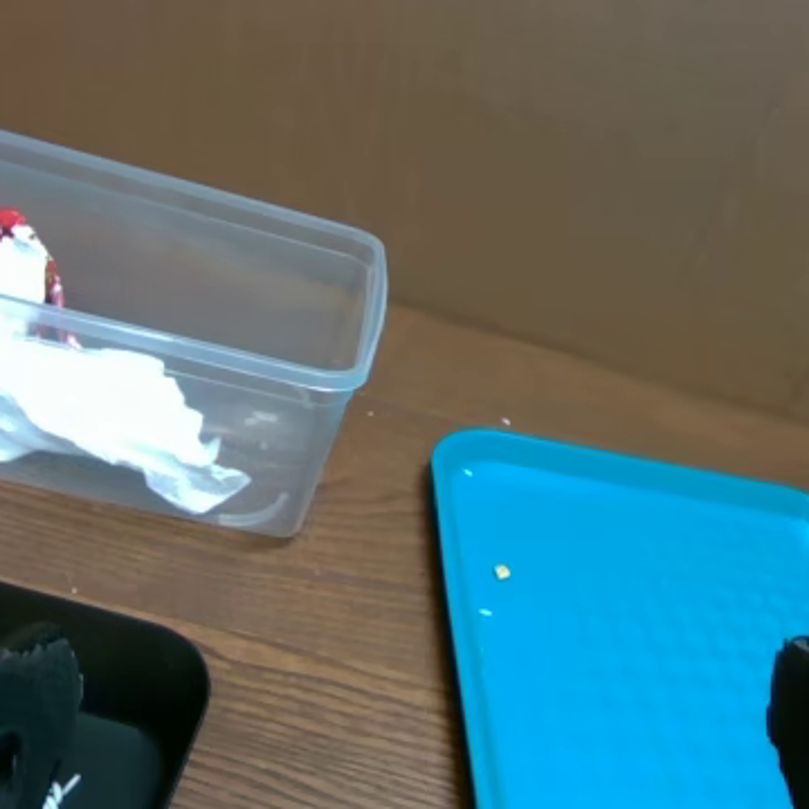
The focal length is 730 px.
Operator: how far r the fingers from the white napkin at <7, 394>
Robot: 27.7 cm
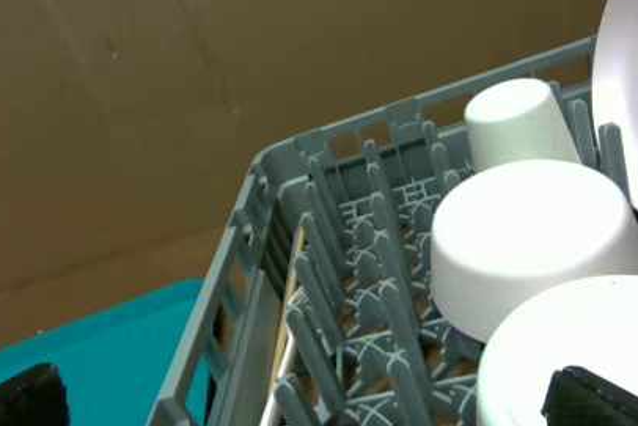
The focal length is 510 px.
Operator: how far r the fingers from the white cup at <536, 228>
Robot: 19.8 cm
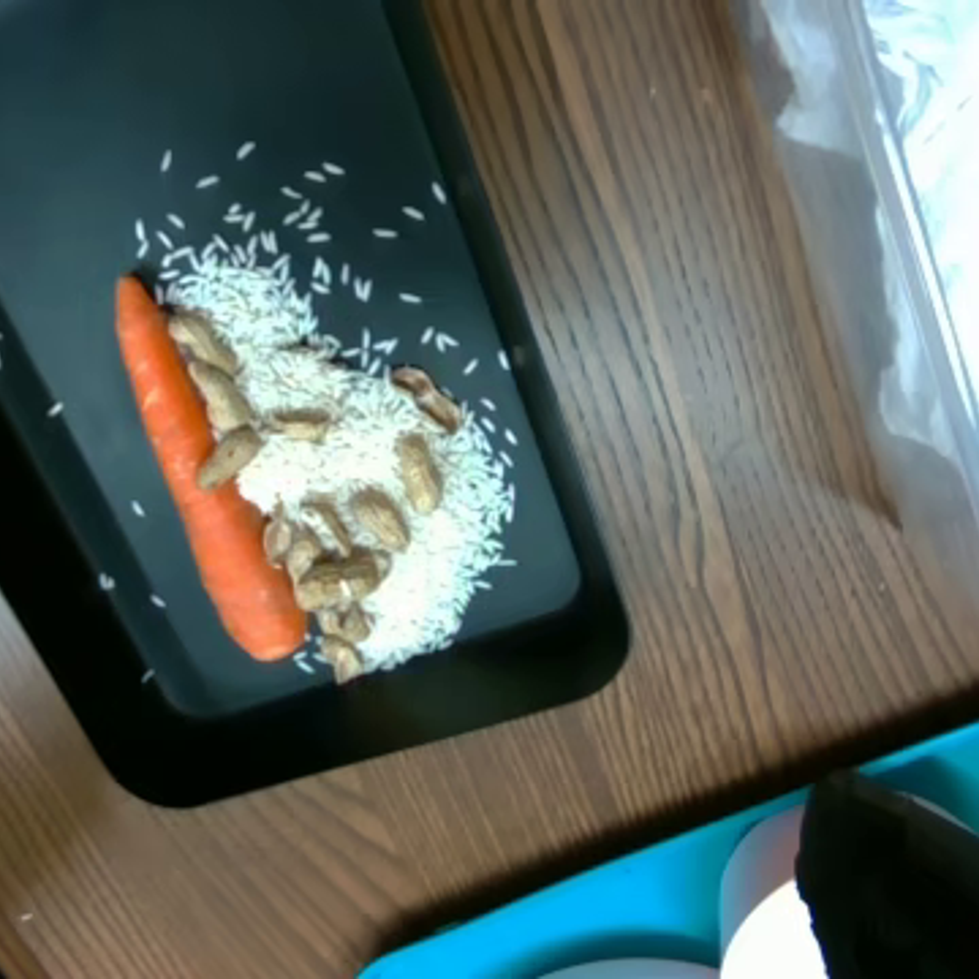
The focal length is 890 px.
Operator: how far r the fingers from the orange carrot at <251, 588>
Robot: 19.6 cm
